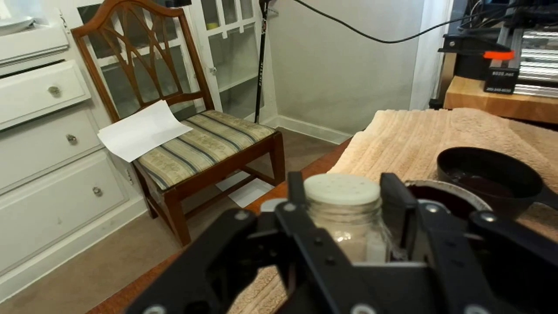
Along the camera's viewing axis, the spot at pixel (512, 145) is 367 mm out.
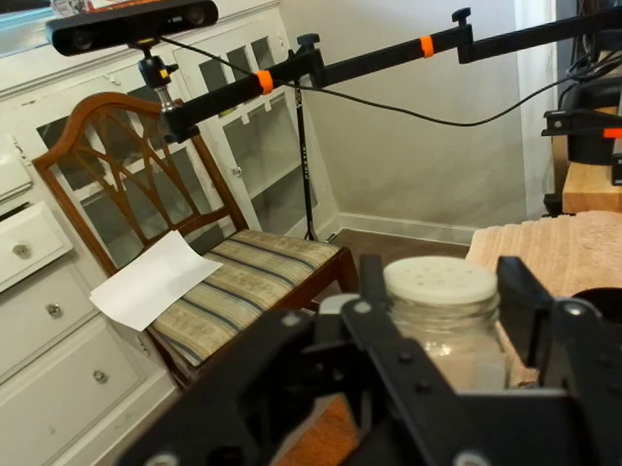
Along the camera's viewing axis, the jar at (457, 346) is 143 mm out.
